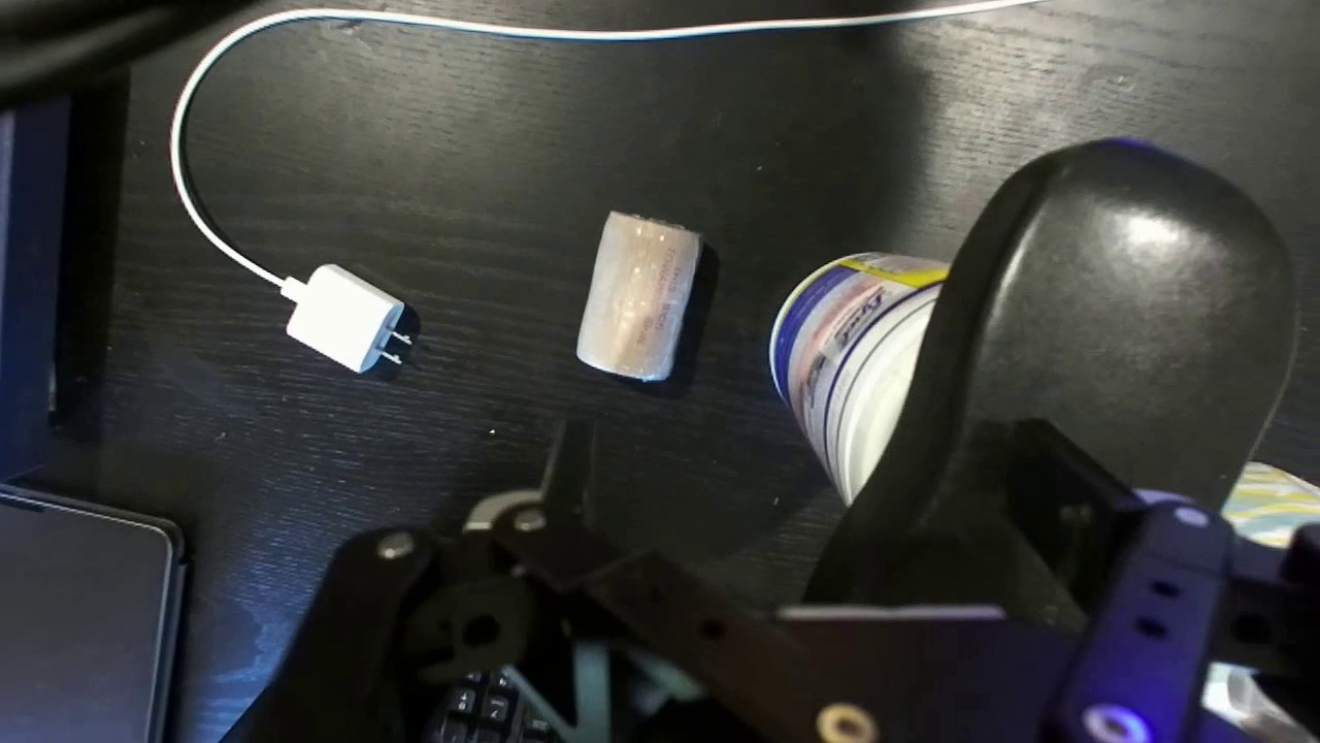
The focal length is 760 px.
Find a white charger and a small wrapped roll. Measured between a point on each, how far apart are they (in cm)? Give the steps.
White charger: at (343, 318), depth: about 39.7 cm
Small wrapped roll: at (638, 296), depth: about 37.2 cm
Difference across the image: about 15.6 cm
Depth difference = 39.7 - 37.2 = 2.5 cm
Total distance = sqrt(difference across the image^2 + depth difference^2) = sqrt(15.6^2 + 2.5^2) = 15.8 cm
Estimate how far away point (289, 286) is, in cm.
40.3
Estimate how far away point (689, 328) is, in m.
0.42
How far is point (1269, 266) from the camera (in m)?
0.16
